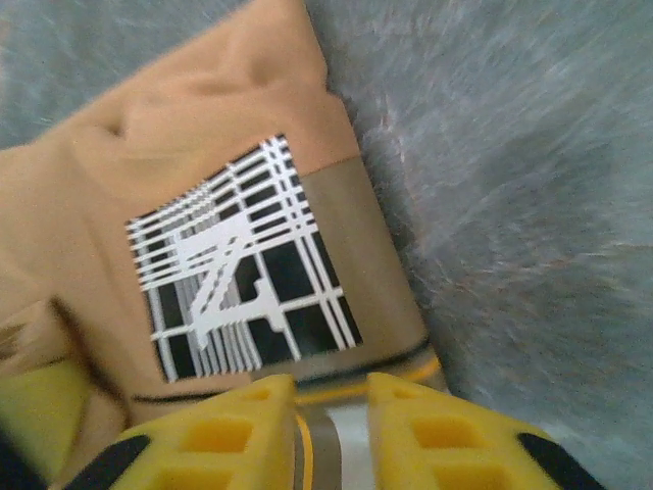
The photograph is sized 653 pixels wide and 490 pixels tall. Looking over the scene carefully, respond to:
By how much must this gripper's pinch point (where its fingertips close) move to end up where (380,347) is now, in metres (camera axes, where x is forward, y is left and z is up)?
(0.006, -0.012, 0.009)

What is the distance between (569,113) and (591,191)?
1.9 cm

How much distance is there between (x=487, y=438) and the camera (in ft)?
0.207

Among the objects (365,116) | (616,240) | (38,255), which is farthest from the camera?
(38,255)

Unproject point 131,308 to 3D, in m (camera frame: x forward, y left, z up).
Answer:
(0.135, 0.068, -0.023)

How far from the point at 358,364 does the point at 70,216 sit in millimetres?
113

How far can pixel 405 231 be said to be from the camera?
4.43 inches

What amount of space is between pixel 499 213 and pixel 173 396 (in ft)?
0.378

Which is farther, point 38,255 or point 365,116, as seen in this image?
point 38,255

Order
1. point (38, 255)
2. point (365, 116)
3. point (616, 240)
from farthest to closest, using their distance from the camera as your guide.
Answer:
point (38, 255), point (365, 116), point (616, 240)

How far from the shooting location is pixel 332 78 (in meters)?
0.116

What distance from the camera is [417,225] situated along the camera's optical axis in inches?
4.35

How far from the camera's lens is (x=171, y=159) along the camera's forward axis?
112 mm

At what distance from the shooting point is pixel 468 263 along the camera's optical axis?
106 mm

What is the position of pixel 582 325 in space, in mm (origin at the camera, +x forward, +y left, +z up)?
(96, -61, -20)

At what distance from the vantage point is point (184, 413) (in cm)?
7.2

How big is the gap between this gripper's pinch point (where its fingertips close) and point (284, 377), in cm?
1.3

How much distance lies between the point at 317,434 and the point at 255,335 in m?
0.033

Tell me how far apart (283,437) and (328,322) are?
0.039 m

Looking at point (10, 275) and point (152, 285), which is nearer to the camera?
point (152, 285)

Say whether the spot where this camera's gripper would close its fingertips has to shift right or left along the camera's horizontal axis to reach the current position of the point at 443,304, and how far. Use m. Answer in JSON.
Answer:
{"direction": "right", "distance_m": 0.031}

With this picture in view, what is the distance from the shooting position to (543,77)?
0.093 metres

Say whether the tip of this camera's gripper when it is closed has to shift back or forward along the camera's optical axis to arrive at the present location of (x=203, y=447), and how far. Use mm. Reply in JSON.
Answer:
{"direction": "back", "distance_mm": 23}

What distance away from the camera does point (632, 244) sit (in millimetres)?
90

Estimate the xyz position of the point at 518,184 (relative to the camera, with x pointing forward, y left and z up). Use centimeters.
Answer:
(9.8, -4.7, 1.4)

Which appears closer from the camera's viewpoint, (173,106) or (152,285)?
(173,106)

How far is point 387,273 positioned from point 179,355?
0.248ft
